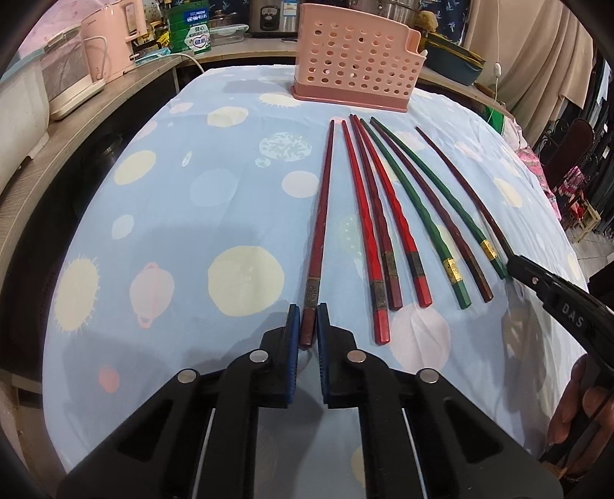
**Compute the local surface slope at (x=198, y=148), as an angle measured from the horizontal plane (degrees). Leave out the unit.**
0

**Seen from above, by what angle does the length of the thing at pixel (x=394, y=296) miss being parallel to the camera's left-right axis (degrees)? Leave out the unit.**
85

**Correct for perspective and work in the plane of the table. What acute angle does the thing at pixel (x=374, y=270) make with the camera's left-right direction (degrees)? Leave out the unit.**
86

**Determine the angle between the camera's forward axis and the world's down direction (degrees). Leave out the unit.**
31

